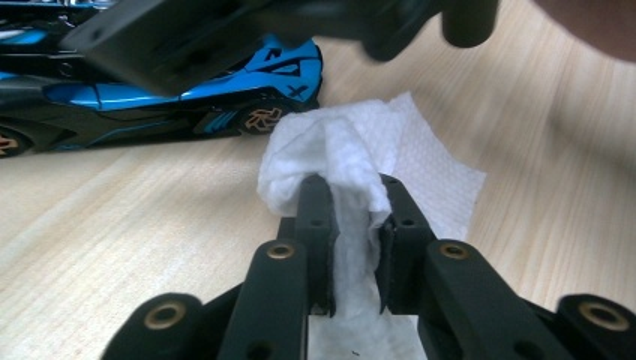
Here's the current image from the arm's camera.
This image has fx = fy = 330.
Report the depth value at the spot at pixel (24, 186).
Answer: 4.3 in
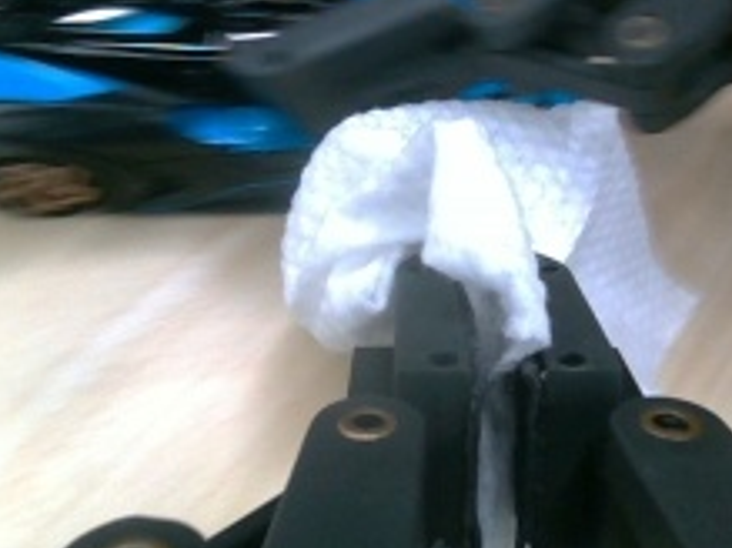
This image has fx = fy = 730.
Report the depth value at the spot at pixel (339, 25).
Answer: 4.5 in
